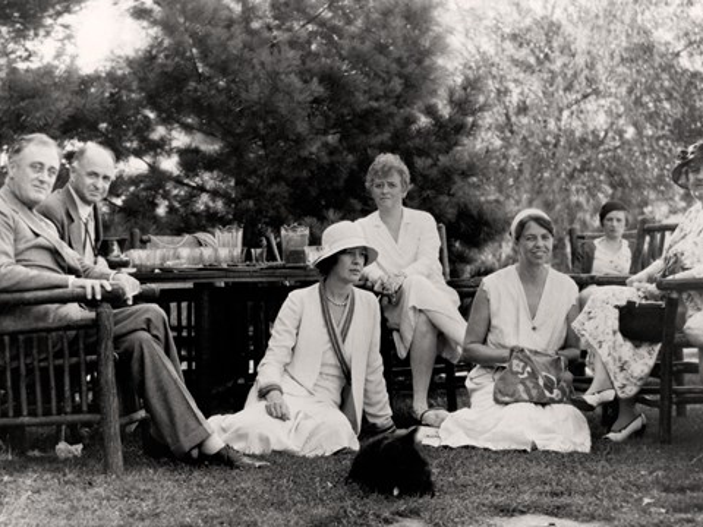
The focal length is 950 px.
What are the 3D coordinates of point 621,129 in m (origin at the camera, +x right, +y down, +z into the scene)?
(3.28, -1.63, 11.45)

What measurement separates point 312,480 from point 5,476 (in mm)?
1185

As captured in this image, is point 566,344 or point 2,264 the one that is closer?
point 2,264

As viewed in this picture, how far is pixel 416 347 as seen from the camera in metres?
5.24

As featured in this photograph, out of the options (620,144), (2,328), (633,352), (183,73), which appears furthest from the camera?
(620,144)

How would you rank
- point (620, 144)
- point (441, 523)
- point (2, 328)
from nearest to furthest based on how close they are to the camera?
point (441, 523), point (2, 328), point (620, 144)

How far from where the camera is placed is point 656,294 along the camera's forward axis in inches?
183

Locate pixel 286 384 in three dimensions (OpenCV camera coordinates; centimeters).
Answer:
(-31, 57, 450)

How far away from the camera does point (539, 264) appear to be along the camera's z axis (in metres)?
4.67

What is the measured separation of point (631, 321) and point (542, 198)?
730 cm

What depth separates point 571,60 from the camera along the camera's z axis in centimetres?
1154

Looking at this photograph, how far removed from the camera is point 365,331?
4.63 metres

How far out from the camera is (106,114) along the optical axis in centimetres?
710

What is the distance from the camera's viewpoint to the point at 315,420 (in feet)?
14.1

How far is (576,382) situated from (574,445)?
0.98 m

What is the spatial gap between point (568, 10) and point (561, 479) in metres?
9.04

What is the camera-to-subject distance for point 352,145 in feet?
24.8

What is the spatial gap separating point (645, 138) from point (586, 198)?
1.17 meters

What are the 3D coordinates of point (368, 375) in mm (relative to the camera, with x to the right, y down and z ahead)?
(83, 549, 4664)

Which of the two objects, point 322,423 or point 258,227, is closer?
point 322,423

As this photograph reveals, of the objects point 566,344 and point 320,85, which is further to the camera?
point 320,85

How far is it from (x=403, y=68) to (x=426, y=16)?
440 millimetres

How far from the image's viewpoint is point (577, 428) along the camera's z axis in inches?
173
